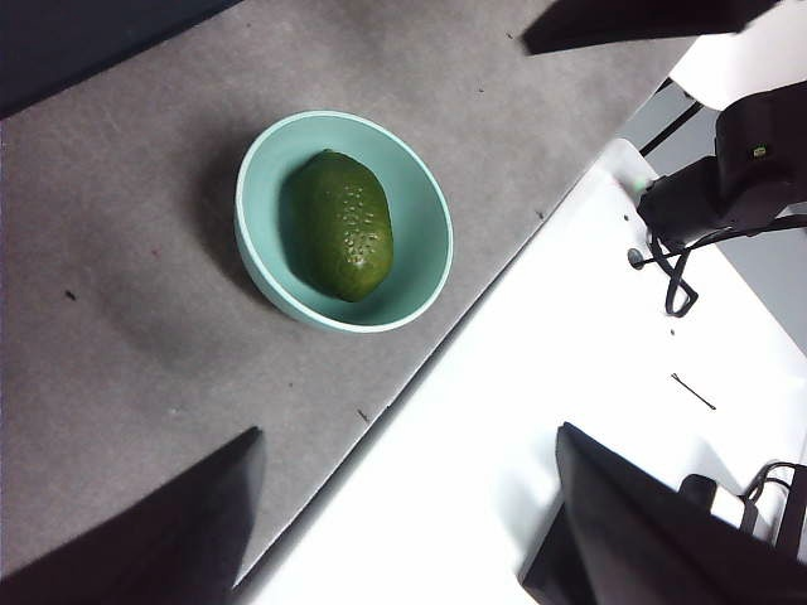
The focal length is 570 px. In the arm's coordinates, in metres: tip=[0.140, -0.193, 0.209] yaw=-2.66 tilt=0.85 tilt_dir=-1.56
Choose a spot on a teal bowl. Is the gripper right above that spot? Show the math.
Teal bowl: pixel (298, 138)
Where the gripper would land: (237, 493)
Gap right in the picture ≈ 0.004 m
Gap up in the picture ≈ 0.178 m
Picture right, in the arm's axes = (cos(yaw), sin(yaw)) = (cos(-2.66), sin(-2.66)) = (-0.886, -0.463)
Picture up, in the arm's axes = (-sin(yaw), cos(yaw)) = (0.463, -0.886)
Move = gap right · picture right + gap up · picture up = 0.004 · (-0.886, -0.463) + 0.178 · (0.463, -0.886) = (0.079, -0.160) m
Target = tip + move = (0.140, -0.193) + (0.079, -0.160) = (0.219, -0.353) m
Length of the move = √(0.079² + (-0.160)²) = 0.178 m
Lined up (within 0.02 m)? 0.178 ≥ 0.02, so no
